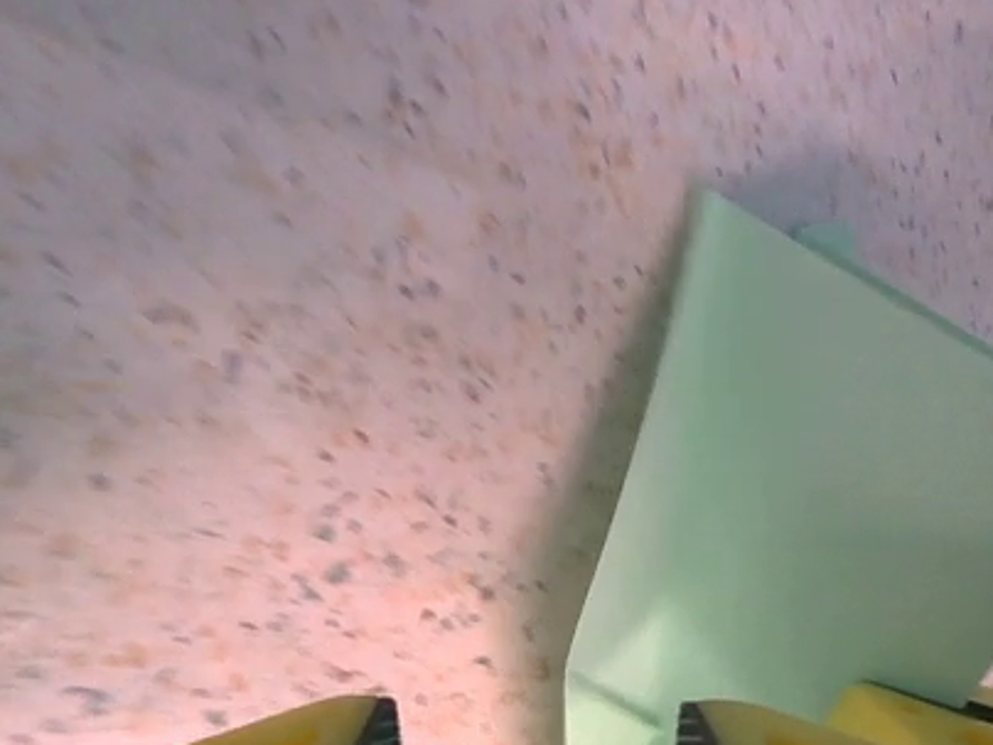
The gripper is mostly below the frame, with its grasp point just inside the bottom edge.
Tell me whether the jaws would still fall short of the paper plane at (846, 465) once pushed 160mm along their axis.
no
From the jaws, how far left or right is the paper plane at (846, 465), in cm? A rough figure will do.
5cm right.
